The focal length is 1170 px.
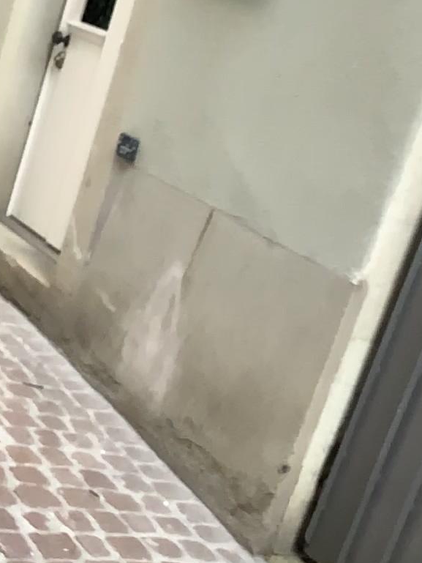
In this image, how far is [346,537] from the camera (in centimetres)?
292

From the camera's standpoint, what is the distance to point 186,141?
11.8 feet

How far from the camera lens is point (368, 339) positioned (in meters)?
2.96

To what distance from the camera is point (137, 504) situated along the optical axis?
3.11 meters

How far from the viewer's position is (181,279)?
3.50 meters

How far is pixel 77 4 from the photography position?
15.7ft

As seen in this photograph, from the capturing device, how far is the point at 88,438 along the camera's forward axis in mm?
3404

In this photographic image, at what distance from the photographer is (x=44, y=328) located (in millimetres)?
4188

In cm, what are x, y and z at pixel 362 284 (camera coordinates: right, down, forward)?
(38, 1, 290)

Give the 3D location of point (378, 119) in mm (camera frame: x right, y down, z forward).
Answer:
(416, -399, 2914)

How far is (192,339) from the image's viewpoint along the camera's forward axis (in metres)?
3.43
